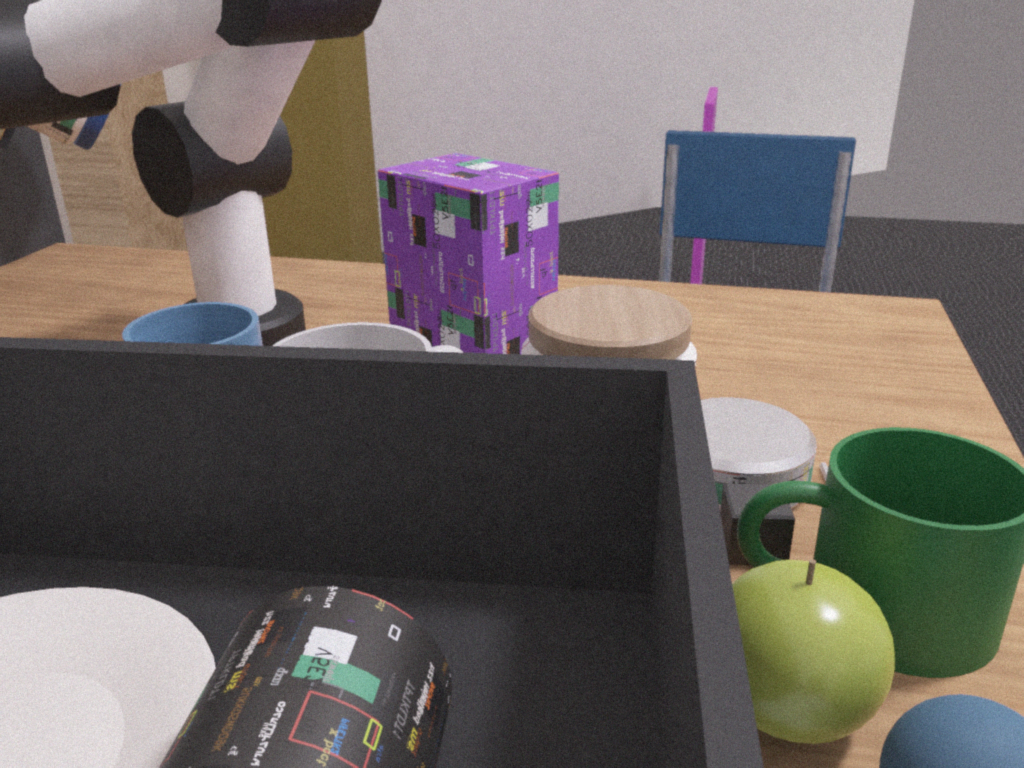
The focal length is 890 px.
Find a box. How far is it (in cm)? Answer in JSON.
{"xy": [468, 249], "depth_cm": 49.6}
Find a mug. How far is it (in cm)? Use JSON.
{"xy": [909, 558], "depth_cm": 35.7}
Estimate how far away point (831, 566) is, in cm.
39.0
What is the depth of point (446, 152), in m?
4.060
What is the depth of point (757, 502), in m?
0.395
